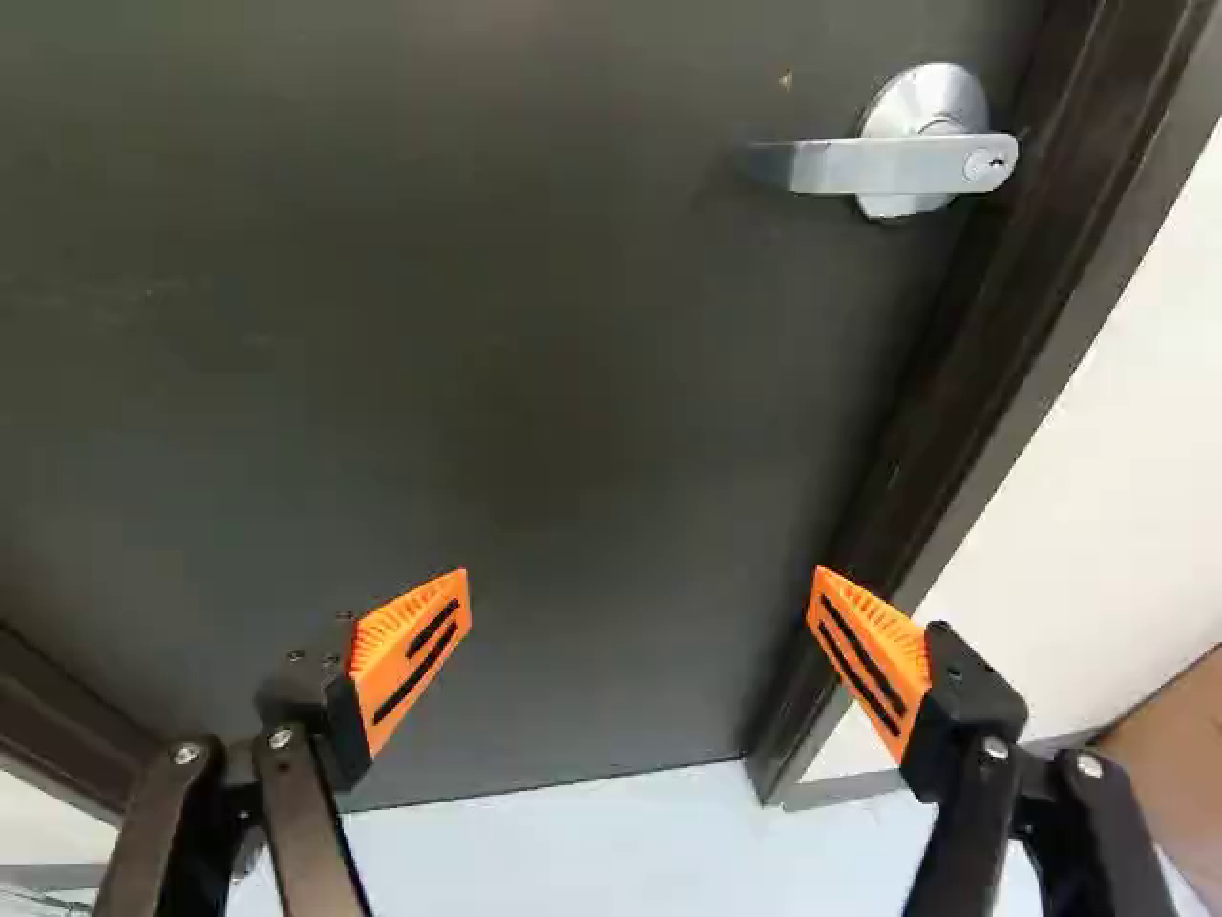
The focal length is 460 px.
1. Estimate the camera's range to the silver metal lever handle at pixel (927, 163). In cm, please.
The depth is 23.1 centimetres.
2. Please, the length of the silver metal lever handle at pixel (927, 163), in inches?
I'd guess 5.6 inches.
